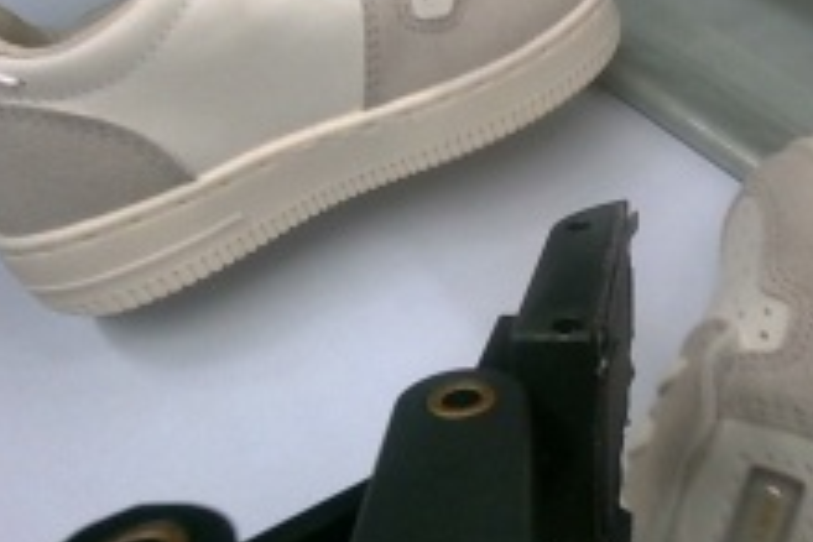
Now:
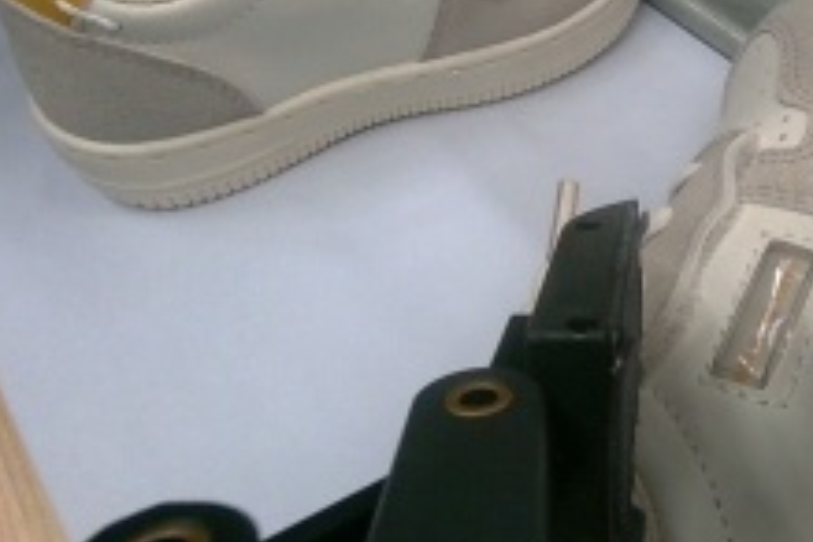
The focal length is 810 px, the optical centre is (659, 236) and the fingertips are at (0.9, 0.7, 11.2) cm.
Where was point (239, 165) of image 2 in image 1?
[181, 247]
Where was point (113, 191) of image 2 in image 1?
[56, 296]
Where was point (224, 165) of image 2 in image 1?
[164, 247]
